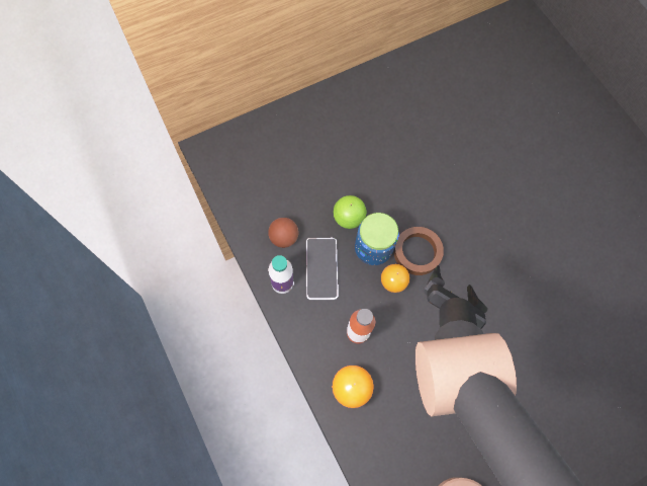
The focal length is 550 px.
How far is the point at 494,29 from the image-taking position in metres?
1.453

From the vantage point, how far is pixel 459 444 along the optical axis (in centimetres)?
108.9

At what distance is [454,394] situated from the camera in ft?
2.110

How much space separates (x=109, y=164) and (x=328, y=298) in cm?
148.4

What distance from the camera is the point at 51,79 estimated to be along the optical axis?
241.0 cm

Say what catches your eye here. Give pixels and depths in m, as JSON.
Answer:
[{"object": "bottle", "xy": [360, 326], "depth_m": 1.039}, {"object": "ball", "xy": [283, 232], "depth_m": 1.168}, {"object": "jar", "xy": [376, 239], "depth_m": 1.119}]

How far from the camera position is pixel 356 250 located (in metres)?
1.205

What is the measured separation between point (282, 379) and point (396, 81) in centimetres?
113.5

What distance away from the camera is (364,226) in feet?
3.703

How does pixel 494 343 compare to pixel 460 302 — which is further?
pixel 460 302

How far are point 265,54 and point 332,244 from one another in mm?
440

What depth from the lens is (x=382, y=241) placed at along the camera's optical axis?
1118 millimetres

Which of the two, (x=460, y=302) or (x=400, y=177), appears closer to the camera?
(x=460, y=302)

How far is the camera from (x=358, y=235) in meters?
1.142

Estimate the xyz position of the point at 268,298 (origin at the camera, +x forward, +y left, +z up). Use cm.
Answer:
(118.4, 11.9, -11.9)

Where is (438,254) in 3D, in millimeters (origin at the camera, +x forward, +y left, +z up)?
(1203, -253, -26)

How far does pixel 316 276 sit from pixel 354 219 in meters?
0.150
